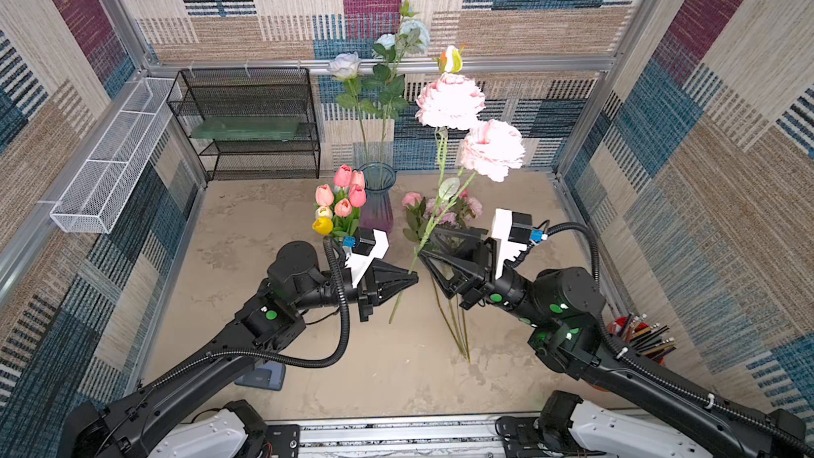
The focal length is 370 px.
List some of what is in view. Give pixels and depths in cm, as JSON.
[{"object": "black wire mesh shelf", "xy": [241, 122], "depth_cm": 107.8}, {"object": "white wire mesh tray", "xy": [101, 190], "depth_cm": 73.1}, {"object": "green tray on shelf", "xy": [227, 127], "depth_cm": 99.4}, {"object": "white rose branch", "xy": [377, 86], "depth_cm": 89.8}]
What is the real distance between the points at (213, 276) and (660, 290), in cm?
110.3
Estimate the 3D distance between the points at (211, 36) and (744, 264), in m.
1.191
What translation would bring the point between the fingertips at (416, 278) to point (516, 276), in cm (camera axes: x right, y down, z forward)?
13.2, -1.8, -7.9
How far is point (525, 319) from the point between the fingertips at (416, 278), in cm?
17.1
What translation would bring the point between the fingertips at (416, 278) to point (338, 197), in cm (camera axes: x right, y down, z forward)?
-14.0, -13.8, 15.3
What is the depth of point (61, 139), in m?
0.703
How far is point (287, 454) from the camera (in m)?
0.739
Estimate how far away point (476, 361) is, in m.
0.854
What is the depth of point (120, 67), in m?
0.874
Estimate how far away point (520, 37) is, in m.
0.930
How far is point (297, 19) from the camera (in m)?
0.880
